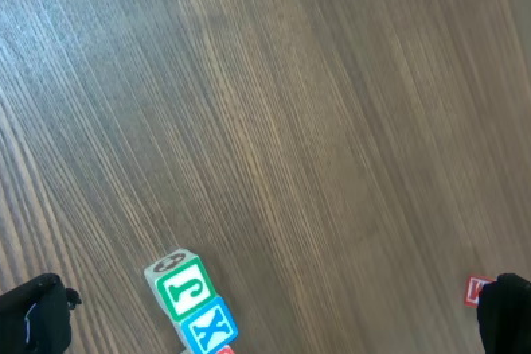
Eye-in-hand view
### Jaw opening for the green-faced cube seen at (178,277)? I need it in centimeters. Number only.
3.2

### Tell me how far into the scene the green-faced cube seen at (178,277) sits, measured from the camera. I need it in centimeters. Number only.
25.7

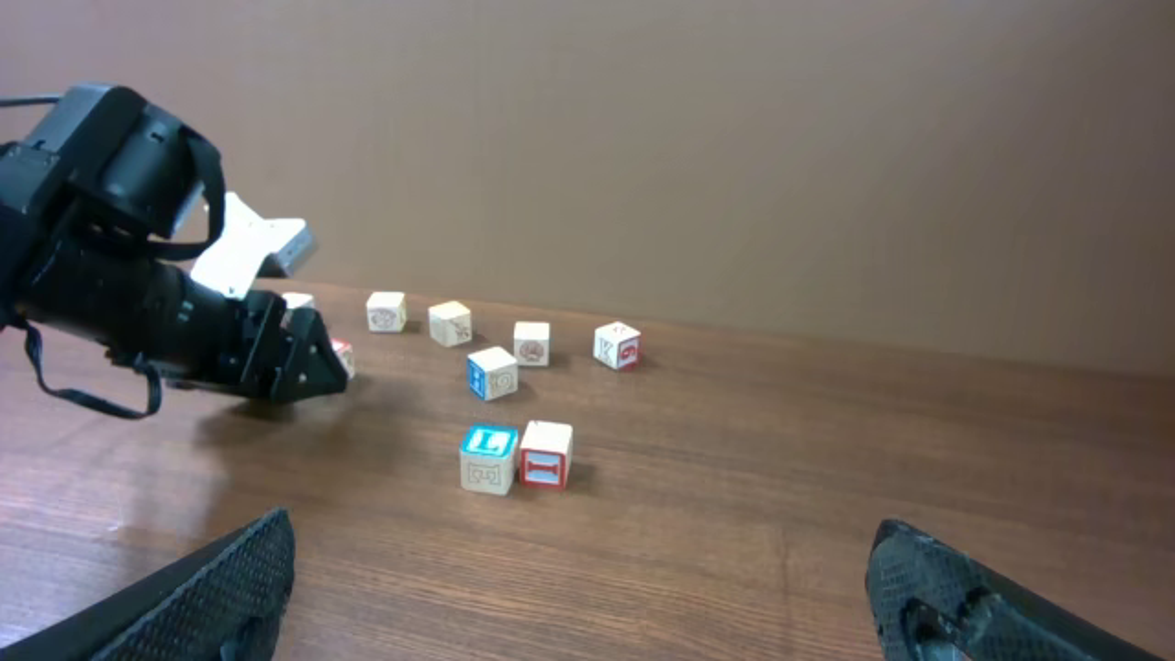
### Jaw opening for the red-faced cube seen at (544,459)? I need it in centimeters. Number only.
3.1

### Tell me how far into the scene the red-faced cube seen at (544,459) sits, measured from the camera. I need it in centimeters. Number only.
37.8

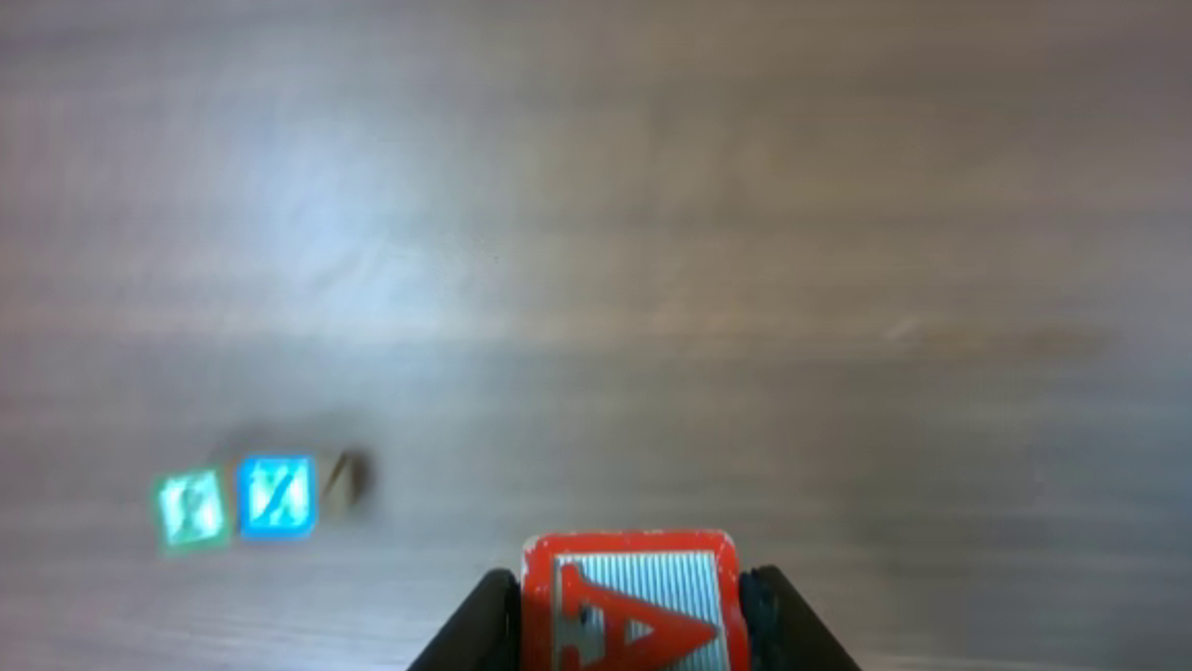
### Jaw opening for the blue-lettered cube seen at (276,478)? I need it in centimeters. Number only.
3.0

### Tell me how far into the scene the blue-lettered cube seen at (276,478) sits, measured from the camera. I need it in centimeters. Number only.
25.6

